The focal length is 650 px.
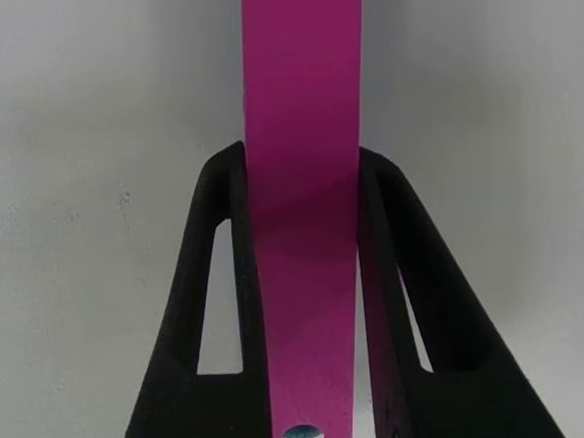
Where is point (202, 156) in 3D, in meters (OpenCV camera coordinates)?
(-0.018, -0.013, 0.129)

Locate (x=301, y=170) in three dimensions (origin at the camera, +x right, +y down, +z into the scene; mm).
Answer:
(1, -8, 112)

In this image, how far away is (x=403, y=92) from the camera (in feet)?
0.428

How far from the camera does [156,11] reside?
122mm

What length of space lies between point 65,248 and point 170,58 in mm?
45

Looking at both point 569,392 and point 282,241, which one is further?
point 569,392

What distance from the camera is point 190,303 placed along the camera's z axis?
0.091m

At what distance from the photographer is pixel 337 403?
13.0cm

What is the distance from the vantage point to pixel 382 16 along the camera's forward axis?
126mm

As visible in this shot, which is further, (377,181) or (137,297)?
(137,297)

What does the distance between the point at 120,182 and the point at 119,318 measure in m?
0.030

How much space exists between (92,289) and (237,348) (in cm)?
3.4

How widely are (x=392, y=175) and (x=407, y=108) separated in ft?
0.082

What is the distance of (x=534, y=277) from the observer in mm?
142

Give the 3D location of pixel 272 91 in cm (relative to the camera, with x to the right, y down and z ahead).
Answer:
(-0.3, -2.1, 10.7)

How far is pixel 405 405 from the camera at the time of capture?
0.078 meters

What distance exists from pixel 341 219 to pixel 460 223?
0.035m

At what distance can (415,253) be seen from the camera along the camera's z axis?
0.346ft

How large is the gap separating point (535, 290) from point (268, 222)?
65 millimetres

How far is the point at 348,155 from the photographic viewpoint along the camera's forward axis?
0.111m

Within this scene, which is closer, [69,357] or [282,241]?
[282,241]
